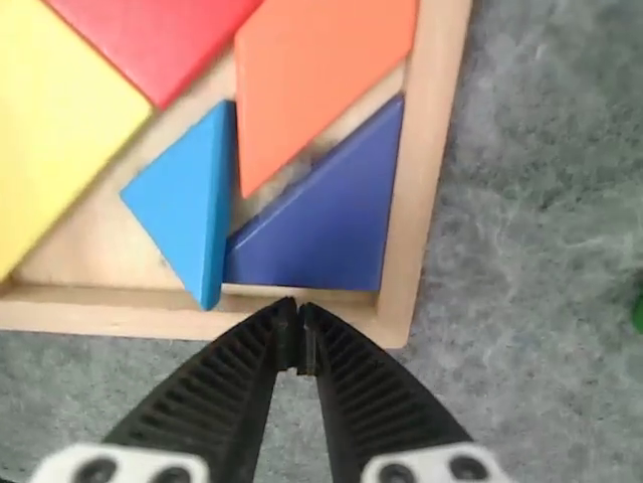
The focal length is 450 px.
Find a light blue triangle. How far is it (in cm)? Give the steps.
Pixel: (192, 201)
Opposite edges: (120, 193), (232, 207)
Apparent size = √((232 − 120)² + (207 − 193)²) = 113 px
Real size ≈ 2.7 cm
Distance = focal length × real size / apparent size = 450 × 2.7 / 113 = 10.8 cm
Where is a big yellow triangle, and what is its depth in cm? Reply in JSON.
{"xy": [50, 121], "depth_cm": 10.5}
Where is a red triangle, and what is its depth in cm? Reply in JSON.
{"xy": [152, 34], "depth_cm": 9.6}
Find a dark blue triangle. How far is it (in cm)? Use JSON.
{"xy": [327, 226], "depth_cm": 11.8}
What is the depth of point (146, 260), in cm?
13.0
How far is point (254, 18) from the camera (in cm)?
9.4
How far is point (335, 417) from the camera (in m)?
0.087
